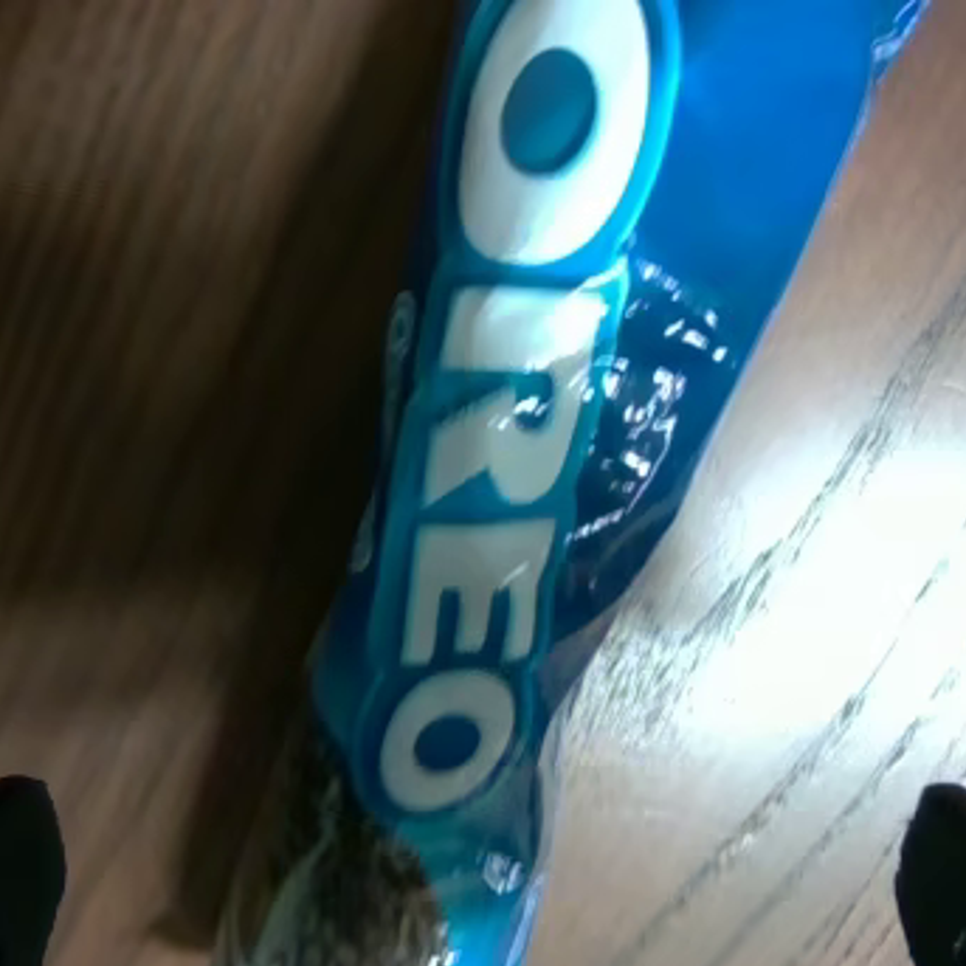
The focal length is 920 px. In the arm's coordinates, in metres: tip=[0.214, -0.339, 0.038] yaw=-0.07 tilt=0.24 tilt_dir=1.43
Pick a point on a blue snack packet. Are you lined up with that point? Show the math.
Blue snack packet: pixel (649, 114)
Spot straight below the gripper: (464, 831)
Error right in the image ≈ 0.016 m
Error up in the image ≈ 0.070 m
Image right, in the arm's axes = (cos(yaw), sin(yaw)) = (cos(-0.07), sin(-0.07)) = (0.998, -0.070)
Image up, in the arm's axes = (-sin(yaw), cos(yaw)) = (0.070, 0.998)
Move = error right * image right + error up * image up = 0.016 * (0.998, -0.070) + 0.070 * (0.070, 0.998) = (0.021, 0.069) m
New position = tip + move = (0.214, -0.339) + (0.021, 0.069) = (0.235, -0.270) m
Length of the move = sqrt(0.021^2 + 0.069^2) = 0.072 m
Lined up (within 0.02 m)? 0.072 >= 0.02, so no
